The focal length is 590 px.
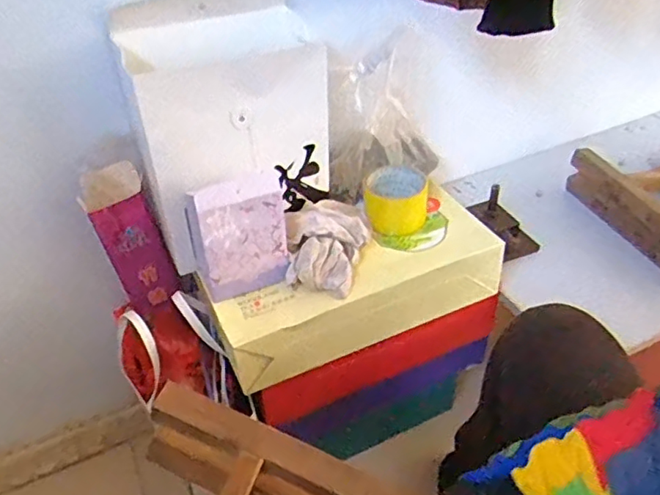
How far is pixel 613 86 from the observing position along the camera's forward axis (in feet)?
4.027

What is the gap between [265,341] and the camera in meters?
0.675

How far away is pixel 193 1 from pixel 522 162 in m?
0.639

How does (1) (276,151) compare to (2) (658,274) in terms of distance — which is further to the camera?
(2) (658,274)

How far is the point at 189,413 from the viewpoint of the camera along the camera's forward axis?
1.564ft

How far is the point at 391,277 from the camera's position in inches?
29.14

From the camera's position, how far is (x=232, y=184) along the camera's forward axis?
648 millimetres

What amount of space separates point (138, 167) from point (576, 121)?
1068 mm

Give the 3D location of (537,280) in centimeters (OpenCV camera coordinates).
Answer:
(36.4, 5.8, 103.2)

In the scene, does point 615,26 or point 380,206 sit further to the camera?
point 615,26

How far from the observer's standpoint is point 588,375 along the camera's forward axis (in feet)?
2.105

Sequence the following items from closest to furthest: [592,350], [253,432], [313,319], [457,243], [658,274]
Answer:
[253,432], [592,350], [313,319], [457,243], [658,274]

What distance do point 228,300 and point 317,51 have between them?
311 millimetres

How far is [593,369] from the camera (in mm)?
636

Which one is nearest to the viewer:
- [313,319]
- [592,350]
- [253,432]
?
[253,432]

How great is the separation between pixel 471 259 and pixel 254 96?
1.103ft

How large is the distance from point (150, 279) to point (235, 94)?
0.904ft

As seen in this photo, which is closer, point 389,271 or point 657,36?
point 389,271

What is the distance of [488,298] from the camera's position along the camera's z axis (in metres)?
0.814

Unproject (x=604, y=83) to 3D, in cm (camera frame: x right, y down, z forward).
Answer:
(57.2, -34.1, 122.4)

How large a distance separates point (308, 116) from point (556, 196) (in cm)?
52.2

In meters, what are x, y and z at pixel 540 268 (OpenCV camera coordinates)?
(0.368, 0.036, 1.025)

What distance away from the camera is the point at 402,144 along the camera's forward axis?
82.1 centimetres
